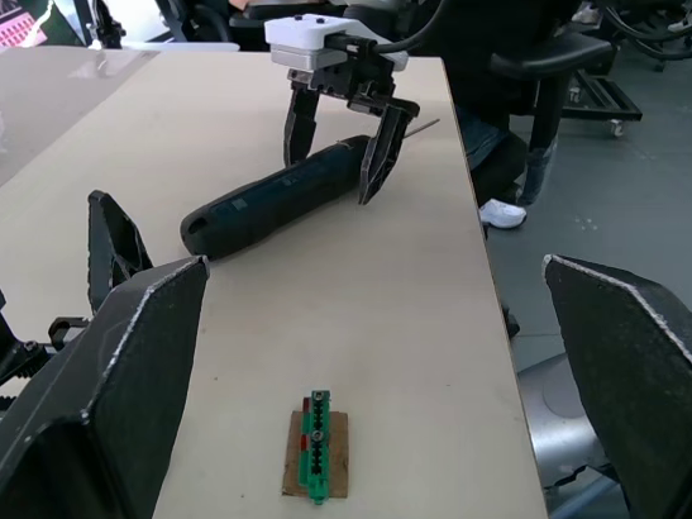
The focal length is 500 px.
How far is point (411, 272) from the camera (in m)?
0.329
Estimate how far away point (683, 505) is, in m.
0.062
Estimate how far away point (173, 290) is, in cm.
8.2
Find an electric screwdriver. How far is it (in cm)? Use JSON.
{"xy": [247, 214], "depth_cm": 33.6}
